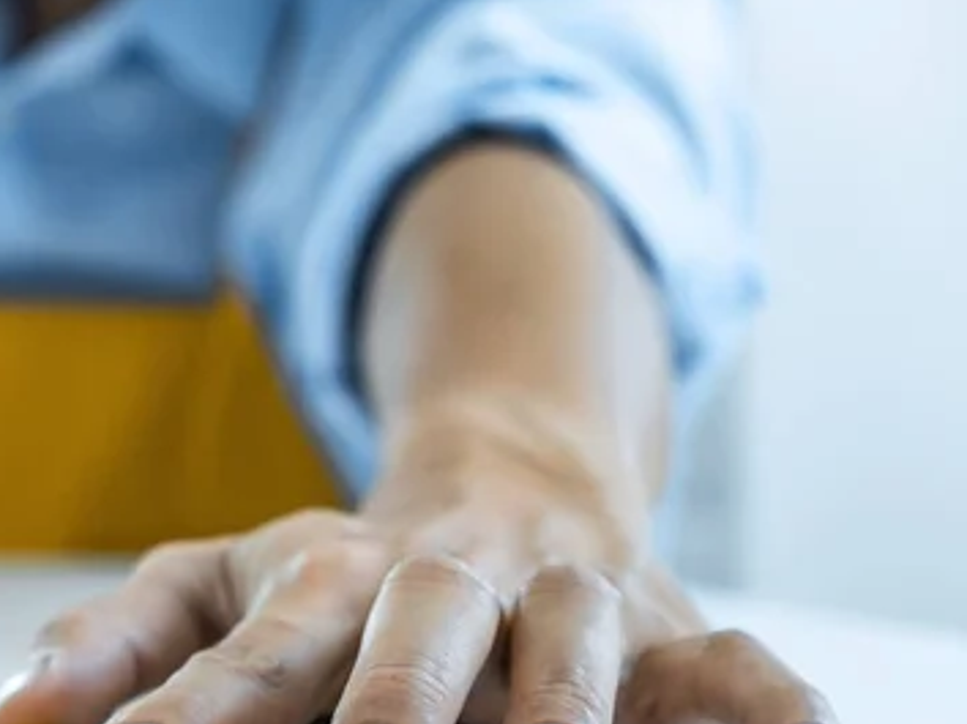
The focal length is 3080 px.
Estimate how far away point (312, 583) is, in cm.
74.7
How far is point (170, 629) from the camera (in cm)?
77.0
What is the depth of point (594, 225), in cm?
97.4
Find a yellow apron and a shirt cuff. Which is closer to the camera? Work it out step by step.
Yellow apron: at (42, 411), depth ≈ 148.2 cm
Shirt cuff: at (605, 162), depth ≈ 98.8 cm
Depths: 98.8 < 148.2
Closer to the camera: shirt cuff
